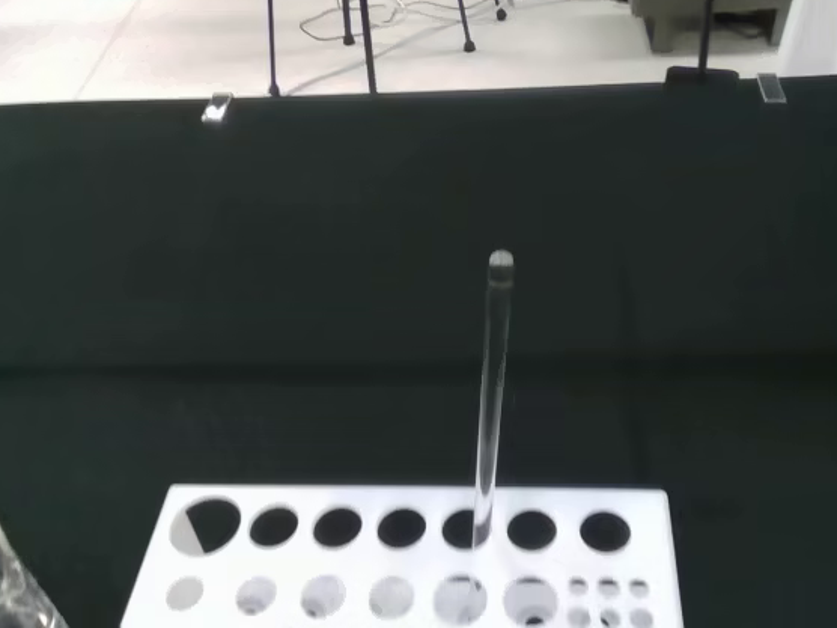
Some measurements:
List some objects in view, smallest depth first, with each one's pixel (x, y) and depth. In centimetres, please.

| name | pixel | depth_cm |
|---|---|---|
| glass test tube | [500, 267] | 29.4 |
| metal clip | [771, 91] | 81.6 |
| metal clip | [214, 112] | 84.5 |

